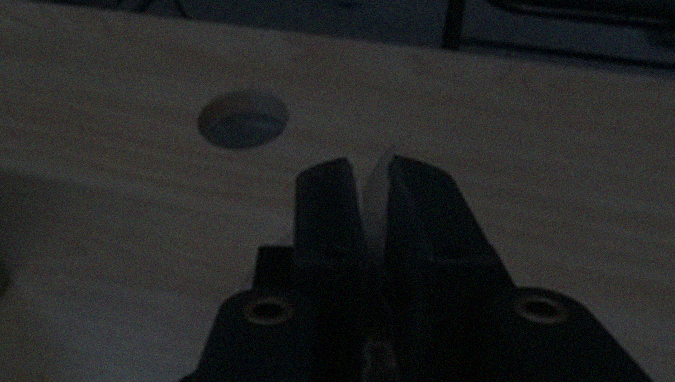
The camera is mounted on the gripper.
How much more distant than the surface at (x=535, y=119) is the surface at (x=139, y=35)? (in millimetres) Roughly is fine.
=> around 57mm
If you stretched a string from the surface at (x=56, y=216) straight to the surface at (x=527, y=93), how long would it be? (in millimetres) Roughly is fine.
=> around 256mm
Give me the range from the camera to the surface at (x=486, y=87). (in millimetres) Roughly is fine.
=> around 356mm
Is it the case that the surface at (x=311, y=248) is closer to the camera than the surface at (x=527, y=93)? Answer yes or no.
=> yes
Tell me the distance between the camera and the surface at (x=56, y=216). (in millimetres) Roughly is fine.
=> around 293mm
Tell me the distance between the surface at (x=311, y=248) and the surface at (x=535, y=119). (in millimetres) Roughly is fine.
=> around 281mm
